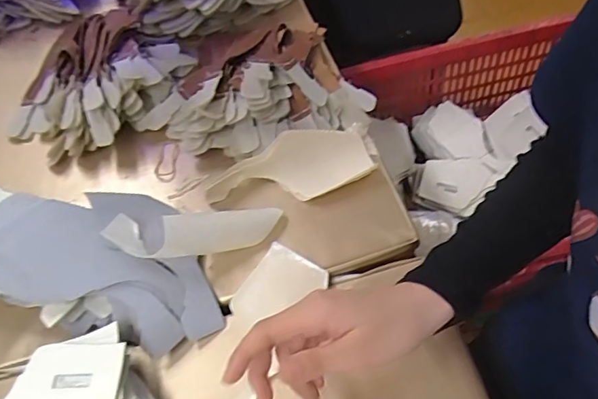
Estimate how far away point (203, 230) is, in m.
0.483
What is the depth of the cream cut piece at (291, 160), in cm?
53.5
